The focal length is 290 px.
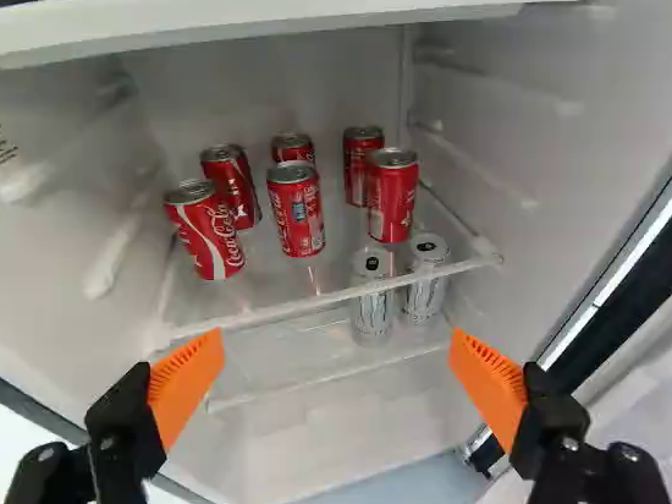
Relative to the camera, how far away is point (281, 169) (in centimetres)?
32.3

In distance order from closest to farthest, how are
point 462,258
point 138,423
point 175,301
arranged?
point 138,423, point 175,301, point 462,258

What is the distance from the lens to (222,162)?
358 millimetres

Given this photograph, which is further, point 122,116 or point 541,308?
point 122,116

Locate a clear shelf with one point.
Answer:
[255,315]

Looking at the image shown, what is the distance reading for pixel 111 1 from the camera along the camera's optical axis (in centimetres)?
13.0

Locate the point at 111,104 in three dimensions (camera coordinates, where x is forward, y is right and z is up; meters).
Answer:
(0.315, -0.237, 0.155)

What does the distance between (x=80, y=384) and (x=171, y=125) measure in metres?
0.349

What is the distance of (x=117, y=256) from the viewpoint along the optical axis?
0.855ft

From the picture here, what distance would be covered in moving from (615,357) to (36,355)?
424 mm

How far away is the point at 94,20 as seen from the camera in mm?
132

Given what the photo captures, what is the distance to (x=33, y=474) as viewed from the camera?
0.085 metres

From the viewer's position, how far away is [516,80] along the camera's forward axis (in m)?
0.277

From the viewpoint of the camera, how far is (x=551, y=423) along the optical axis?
9.8cm

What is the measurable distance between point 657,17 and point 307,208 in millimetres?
288

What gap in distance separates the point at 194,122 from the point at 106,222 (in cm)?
21.9

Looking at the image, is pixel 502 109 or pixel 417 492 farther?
pixel 417 492

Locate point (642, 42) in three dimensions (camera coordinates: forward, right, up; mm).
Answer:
(179, 192, 132)
